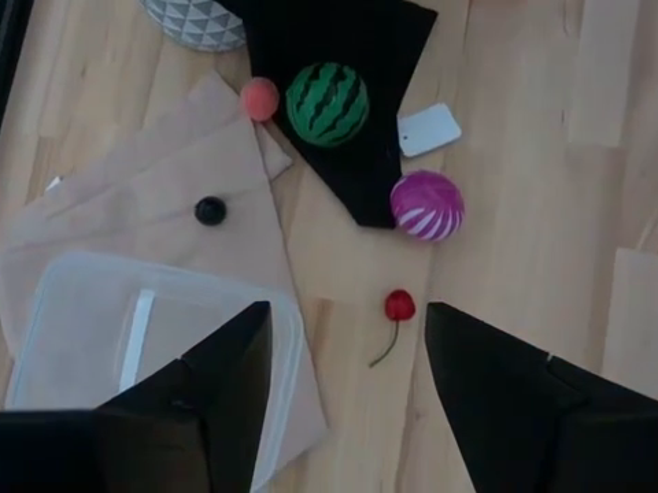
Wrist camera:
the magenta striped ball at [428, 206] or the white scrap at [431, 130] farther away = the white scrap
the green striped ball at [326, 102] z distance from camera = 31.5 cm
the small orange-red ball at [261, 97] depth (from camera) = 34.4 cm
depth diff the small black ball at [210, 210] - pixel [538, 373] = 27.5 cm
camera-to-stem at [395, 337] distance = 34.6 cm
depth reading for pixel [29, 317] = 34.7 cm
